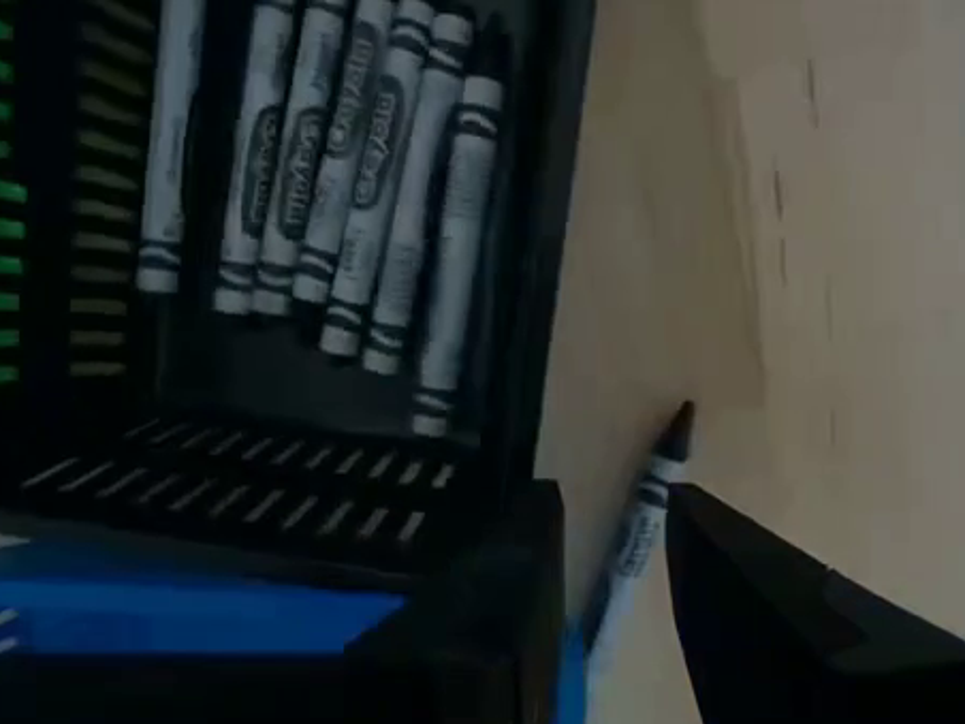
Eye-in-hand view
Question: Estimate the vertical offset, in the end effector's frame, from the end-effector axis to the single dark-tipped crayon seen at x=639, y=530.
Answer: Down: 1.2in.

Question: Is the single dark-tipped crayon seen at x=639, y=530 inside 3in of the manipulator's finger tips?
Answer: Yes.

